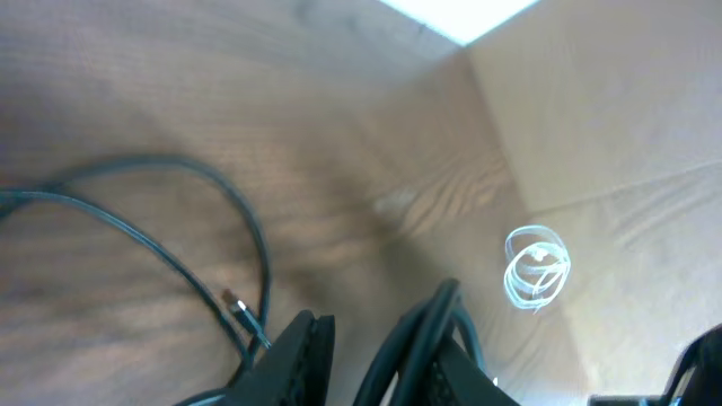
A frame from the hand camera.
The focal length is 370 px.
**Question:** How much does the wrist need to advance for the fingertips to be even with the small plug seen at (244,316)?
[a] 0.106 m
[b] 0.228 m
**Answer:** [a]

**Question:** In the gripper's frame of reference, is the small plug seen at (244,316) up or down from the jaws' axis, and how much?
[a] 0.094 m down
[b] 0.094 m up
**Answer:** [a]

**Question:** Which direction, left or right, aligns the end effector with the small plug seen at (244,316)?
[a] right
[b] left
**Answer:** [b]

